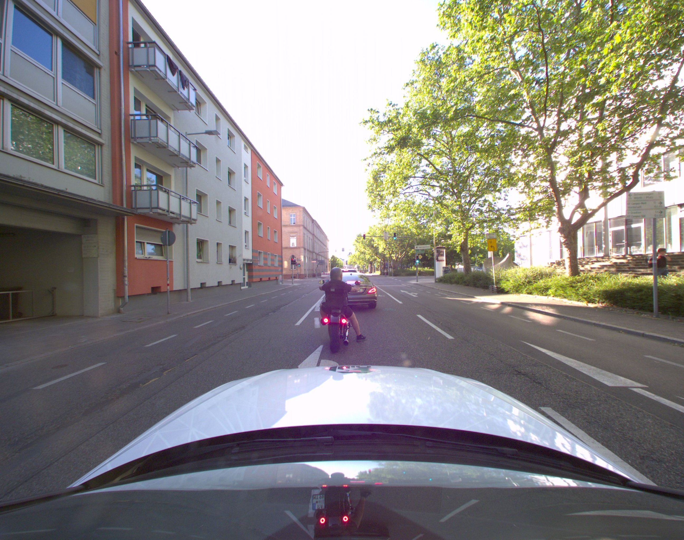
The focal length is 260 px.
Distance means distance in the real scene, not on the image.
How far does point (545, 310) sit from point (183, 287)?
15.8m

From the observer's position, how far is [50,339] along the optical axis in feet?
20.6

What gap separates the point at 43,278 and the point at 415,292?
17491 millimetres

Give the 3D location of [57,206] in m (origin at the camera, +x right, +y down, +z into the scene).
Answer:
(-8.61, -1.81, 7.61)

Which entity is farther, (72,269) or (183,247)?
(183,247)

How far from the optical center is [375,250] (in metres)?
69.8

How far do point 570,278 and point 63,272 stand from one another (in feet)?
63.7

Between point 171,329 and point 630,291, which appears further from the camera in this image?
point 630,291

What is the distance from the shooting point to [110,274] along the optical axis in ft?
30.4

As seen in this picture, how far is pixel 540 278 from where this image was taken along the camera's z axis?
13103mm

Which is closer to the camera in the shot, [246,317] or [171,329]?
[171,329]

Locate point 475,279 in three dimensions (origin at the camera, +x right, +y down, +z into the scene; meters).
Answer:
(9.10, 0.80, 18.08)

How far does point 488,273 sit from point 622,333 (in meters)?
10.7

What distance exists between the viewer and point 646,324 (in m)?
6.45

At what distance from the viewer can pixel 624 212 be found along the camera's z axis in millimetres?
7205

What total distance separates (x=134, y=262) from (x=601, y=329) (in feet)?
50.3

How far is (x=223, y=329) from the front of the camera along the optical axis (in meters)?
7.16

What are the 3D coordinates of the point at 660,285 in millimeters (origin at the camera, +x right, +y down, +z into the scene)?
(9602, 507, 7827)

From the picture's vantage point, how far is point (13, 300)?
26.0 feet

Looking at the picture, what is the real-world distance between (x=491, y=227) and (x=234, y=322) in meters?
20.8

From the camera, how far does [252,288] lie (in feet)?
74.0

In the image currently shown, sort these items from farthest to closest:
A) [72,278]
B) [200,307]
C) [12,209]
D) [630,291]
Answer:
[200,307] > [72,278] > [630,291] > [12,209]

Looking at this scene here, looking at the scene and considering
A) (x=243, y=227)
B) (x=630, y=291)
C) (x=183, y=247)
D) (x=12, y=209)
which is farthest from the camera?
(x=243, y=227)
